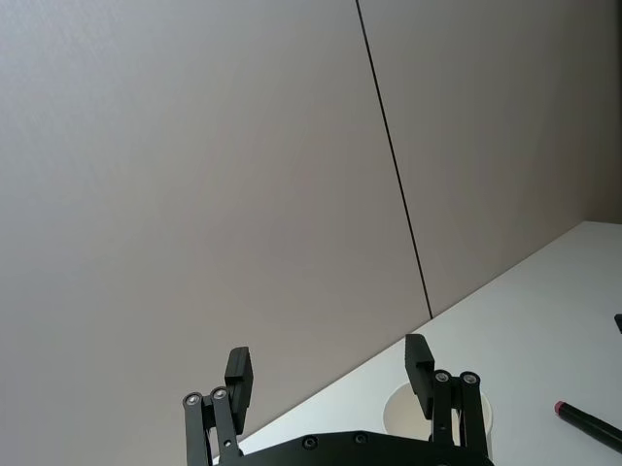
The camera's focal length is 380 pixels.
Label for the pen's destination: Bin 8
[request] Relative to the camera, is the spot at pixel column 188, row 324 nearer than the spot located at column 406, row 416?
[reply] no
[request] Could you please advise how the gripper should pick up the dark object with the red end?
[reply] Grip it gently across its middle.
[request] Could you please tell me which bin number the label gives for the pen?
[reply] Bin 8
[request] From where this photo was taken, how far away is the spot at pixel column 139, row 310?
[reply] 45.2 cm
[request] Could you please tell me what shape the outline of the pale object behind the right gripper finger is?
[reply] Its outline is round.
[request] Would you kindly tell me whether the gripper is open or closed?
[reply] It is open.
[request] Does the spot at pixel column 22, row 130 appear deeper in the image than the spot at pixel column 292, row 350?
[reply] no
